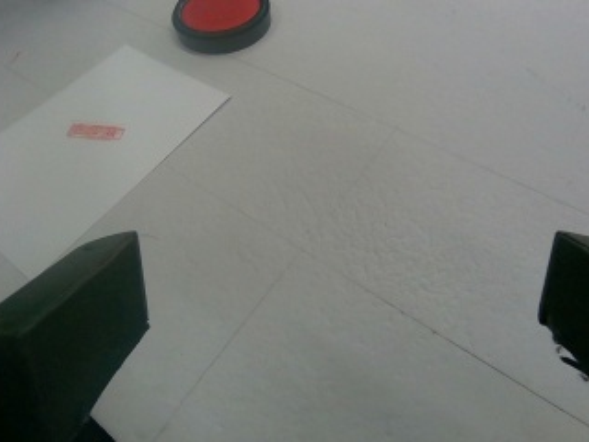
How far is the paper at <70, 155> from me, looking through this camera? 0.236 metres
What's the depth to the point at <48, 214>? 0.216 metres
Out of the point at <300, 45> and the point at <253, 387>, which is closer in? The point at <253, 387>
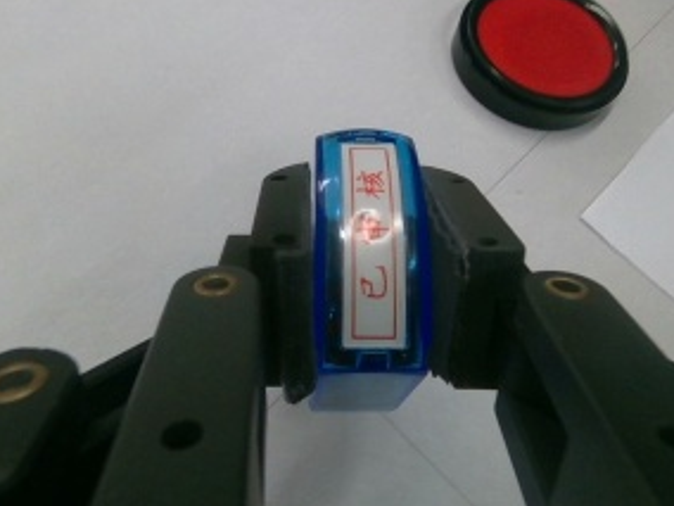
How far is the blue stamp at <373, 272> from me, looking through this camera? 0.099 metres
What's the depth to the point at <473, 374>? 0.093 metres
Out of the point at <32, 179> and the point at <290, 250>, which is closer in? The point at <290, 250>
